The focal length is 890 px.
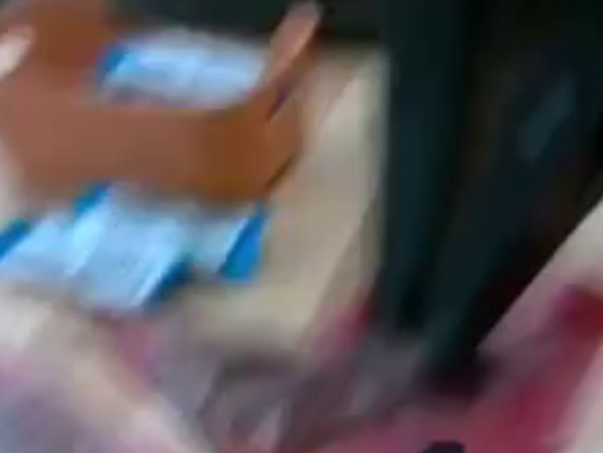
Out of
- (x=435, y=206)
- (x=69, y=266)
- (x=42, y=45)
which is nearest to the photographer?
(x=435, y=206)

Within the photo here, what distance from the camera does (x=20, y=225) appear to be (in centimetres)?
41.9

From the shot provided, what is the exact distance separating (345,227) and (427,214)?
0.283 meters

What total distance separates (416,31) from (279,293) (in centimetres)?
24.9

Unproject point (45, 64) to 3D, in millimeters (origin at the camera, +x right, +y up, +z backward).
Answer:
(-123, 80, -499)

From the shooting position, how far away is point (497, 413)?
12.7 cm

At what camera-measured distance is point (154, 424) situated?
0.327 metres

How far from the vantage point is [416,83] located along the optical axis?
137 millimetres

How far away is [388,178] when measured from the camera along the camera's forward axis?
0.447ft

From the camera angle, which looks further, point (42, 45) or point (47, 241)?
point (42, 45)

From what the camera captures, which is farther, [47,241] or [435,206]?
[47,241]

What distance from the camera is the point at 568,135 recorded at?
12.6cm

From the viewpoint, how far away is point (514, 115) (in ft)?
0.429

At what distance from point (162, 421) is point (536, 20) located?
0.235m

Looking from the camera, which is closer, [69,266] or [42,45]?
[69,266]

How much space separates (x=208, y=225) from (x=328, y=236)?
51 mm

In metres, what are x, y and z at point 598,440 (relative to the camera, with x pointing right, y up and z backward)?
(0.102, -0.074, -0.290)

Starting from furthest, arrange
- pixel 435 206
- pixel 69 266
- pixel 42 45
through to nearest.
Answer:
pixel 42 45, pixel 69 266, pixel 435 206

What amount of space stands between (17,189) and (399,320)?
0.368 meters

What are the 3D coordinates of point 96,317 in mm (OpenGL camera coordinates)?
(-79, -38, -381)

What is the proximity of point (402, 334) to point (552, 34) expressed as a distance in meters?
0.050

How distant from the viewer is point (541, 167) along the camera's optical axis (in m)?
0.127

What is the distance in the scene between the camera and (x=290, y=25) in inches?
18.05
